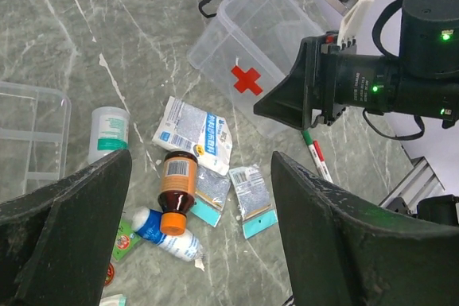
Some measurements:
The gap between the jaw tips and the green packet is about 247mm.
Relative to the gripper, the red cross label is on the right.
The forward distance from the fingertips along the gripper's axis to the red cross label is 267mm.
